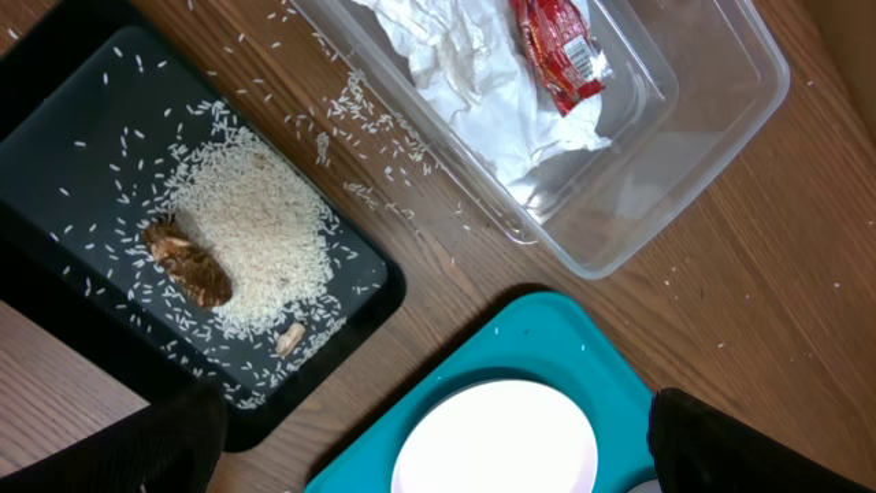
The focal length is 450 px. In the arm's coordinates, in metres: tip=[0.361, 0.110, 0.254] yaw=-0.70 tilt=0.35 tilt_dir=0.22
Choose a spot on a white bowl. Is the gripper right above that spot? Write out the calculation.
White bowl: pixel (503, 440)
Where the gripper would land: (367, 234)
Gap right in the image ≈ 0.115 m
Gap up in the image ≈ -0.187 m
Image right, in the arm's axes = (cos(yaw), sin(yaw)) = (cos(-0.70), sin(-0.70)) = (0.765, -0.644)
Image up, in the arm's axes = (-sin(yaw), cos(yaw)) = (0.644, 0.765)
Move = gap right × image right + gap up × image up = 0.115 × (0.765, -0.644) + (-0.187) × (0.644, 0.765) = (-0.032, -0.217) m
New position = tip + move = (0.361, 0.110) + (-0.032, -0.217) = (0.329, -0.107) m
Length of the move = √((-0.032)² + (-0.217)²) = 0.219 m
Lined up (within 0.02 m)? 0.219 ≥ 0.02, so no
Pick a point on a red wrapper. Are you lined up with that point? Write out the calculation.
Red wrapper: pixel (564, 52)
Where the gripper would land: (367, 234)
Gap right in the image ≈ 0.142 m
Gap up in the image ≈ 0.134 m
Image right, in the arm's axes = (cos(yaw), sin(yaw)) = (cos(-0.70), sin(-0.70)) = (0.765, -0.644)
Image up, in the arm's axes = (-sin(yaw), cos(yaw)) = (0.644, 0.765)
Move = gap right × image right + gap up × image up = 0.142 × (0.765, -0.644) + 0.134 × (0.644, 0.765) = (0.195, 0.011) m
New position = tip + move = (0.361, 0.110) + (0.195, 0.011) = (0.556, 0.121) m
Length of the move = √(0.195² + 0.011²) = 0.195 m
Lined up (within 0.02 m)? 0.195 ≥ 0.02, so no
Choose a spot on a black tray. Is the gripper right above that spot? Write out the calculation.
Black tray: pixel (65, 108)
Where the gripper would land: (367, 234)
Gap right in the image ≈ -0.193 m
Gap up in the image ≈ 0.087 m
Image right, in the arm's axes = (cos(yaw), sin(yaw)) = (cos(-0.70), sin(-0.70)) = (0.765, -0.644)
Image up, in the arm's axes = (-sin(yaw), cos(yaw)) = (0.644, 0.765)
Move = gap right × image right + gap up × image up = -0.193 × (0.765, -0.644) + 0.087 × (0.644, 0.765) = (-0.092, 0.191) m
New position = tip + move = (0.361, 0.110) + (-0.092, 0.191) = (0.269, 0.301) m
Length of the move = √((-0.092)² + 0.191²) = 0.212 m
Lined up (within 0.02 m)? 0.212 ≥ 0.02, so no
